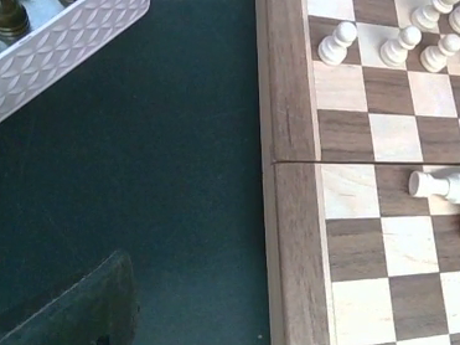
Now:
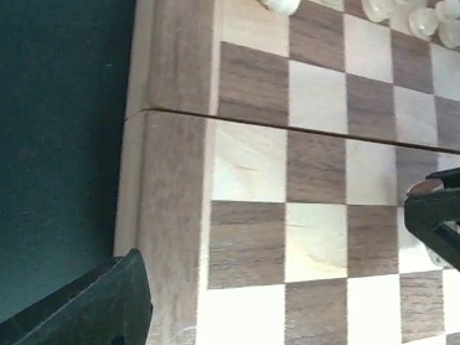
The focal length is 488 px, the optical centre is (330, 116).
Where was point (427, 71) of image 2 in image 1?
out of view
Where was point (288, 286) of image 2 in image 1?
[391, 279]
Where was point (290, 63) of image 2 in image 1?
[370, 116]
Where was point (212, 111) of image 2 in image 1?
[318, 157]
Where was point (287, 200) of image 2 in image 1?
[381, 215]
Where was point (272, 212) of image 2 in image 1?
[371, 225]
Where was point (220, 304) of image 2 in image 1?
[341, 292]
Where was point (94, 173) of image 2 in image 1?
[247, 211]
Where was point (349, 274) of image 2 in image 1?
[440, 269]
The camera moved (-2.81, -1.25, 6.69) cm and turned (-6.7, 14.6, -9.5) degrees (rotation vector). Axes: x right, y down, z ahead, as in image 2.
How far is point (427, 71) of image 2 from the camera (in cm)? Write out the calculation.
Match in image 1: out of view, so can't triangulate
Depth by eye ≈ 25.7 cm
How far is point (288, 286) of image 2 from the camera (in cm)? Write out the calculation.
Match in image 1: (391, 279)
Lens distortion: small
Corrected for the turn = (391, 279) rotated by (6.7, -14.6, 9.5) degrees = (244, 216)
Disparity in y = 216 − 286 = -70 px
Pixels from centre = 216 − 116 = 100 px
Depth = (focal length × move down − pixels from centre × move ahead) / disparity = (488 × (-1.25) − 100 × 6.69) / (-70) = (-610 − 669) / (-70) = -1279 / (-70) = 18.3 cm
